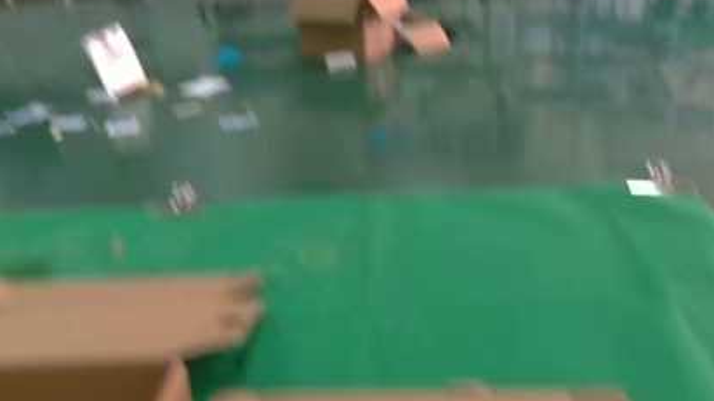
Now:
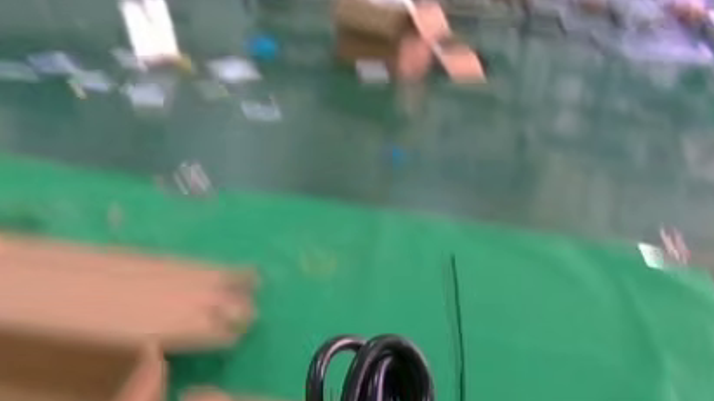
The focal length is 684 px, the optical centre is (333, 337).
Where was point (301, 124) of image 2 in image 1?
[279, 126]
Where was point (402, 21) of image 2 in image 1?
[360, 6]
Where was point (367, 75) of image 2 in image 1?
[335, 66]
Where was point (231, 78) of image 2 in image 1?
[203, 94]
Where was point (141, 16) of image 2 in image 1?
[105, 51]
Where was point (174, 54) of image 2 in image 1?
[143, 81]
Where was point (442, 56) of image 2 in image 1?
[405, 32]
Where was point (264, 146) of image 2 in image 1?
[248, 154]
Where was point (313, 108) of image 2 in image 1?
[288, 108]
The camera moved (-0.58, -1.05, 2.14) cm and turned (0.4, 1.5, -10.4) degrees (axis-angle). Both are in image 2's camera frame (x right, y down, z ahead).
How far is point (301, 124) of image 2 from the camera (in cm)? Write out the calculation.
In image 1: (279, 126)
Lens distortion: small
With the camera's turn undone = (279, 126) rotated by (-0.4, -1.5, 10.4) degrees = (300, 123)
Parallax in x = 300 − 301 = -1 px, too small to triangulate
Depth by eye ≈ 338.6 cm
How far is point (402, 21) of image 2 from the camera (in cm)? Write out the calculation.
In image 1: (360, 6)
Lens distortion: small
With the camera's turn undone = (360, 6) rotated by (-0.4, -1.5, 10.4) degrees = (401, 21)
Parallax in x = 401 − 402 = -1 px, too small to triangulate
Depth by eye ≈ 396.4 cm
